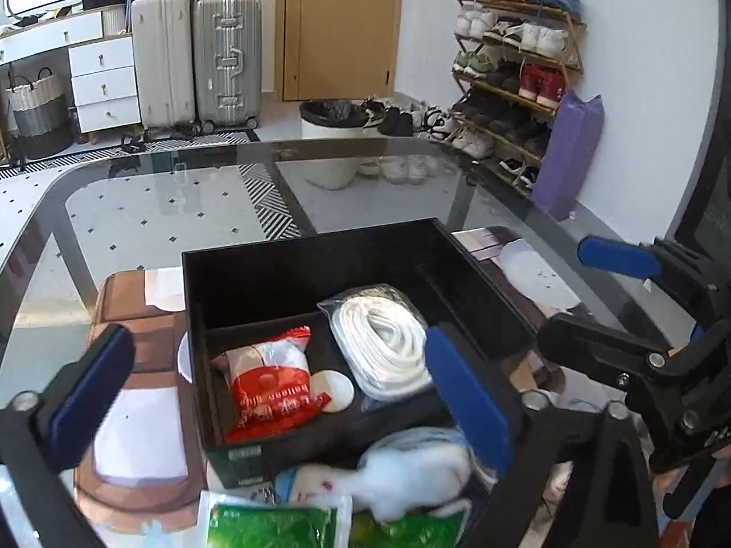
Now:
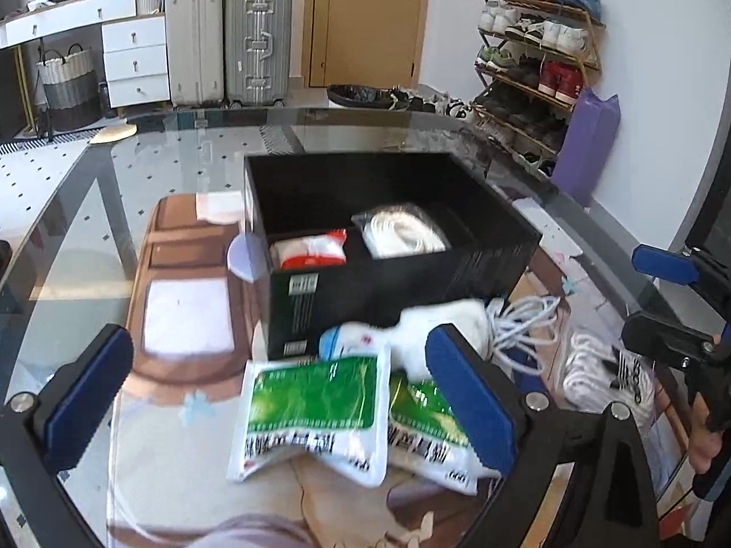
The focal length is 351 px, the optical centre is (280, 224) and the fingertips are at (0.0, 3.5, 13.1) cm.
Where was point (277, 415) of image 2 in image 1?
out of view
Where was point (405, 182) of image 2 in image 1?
[379, 256]
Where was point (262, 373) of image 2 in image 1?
[217, 507]
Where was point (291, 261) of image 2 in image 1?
[244, 378]
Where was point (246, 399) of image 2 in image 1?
[202, 532]
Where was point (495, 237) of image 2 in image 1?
[487, 334]
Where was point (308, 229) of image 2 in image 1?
[267, 318]
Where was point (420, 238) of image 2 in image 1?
[397, 326]
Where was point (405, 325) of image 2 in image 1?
[373, 469]
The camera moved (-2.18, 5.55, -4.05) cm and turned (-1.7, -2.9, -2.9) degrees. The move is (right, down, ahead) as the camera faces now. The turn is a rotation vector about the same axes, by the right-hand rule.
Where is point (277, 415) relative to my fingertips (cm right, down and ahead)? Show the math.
Same point in image 1: out of view, so can't triangulate
Estimated depth ≈ 14.7 cm
Right of the camera ≈ -0.2 cm
Down from the camera ≈ 8.9 cm
From the fingertips = (right, down, depth) - fingertips = (-0.2, 8.9, 14.7) - (0.0, 3.5, 13.1) = (-0.2, 5.4, 1.6) cm
Between the fingers? no
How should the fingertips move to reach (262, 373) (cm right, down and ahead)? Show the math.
Same point in image 1: (217, 507)
Lens distortion: too large to triangulate
Estimated depth ≈ 17.5 cm
Right of the camera ≈ -1.0 cm
Down from the camera ≈ 7.9 cm
From the fingertips = (right, down, depth) - fingertips = (-1.0, 7.9, 17.5) - (0.0, 3.5, 13.1) = (-1.0, 4.4, 4.4) cm
Between the fingers? no
